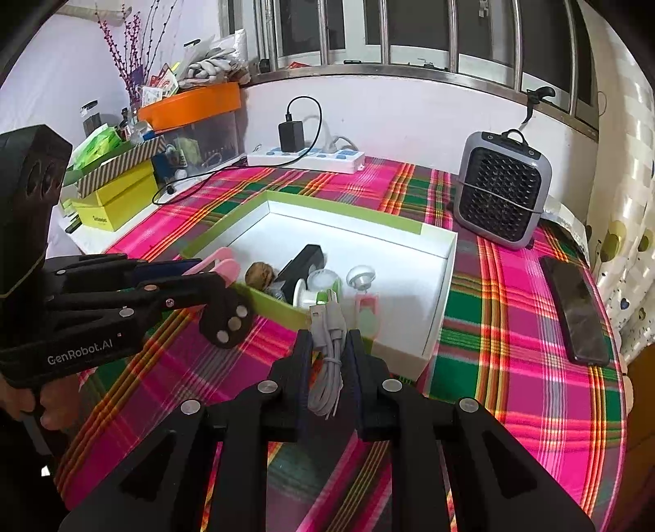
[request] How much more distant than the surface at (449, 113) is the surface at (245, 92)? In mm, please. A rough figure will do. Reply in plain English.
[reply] 134 millimetres more distance.
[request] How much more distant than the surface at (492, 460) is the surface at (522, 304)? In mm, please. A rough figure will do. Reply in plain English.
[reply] 155 millimetres more distance.
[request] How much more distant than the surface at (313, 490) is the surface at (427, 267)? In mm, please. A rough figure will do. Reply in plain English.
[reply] 131 millimetres more distance.
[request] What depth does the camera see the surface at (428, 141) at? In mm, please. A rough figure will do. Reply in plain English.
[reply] Approximately 443 millimetres.
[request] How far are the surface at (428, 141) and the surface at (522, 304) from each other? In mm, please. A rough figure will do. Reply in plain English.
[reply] Close to 393 millimetres.
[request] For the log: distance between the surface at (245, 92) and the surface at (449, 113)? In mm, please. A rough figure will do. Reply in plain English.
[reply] Just about 509 millimetres.
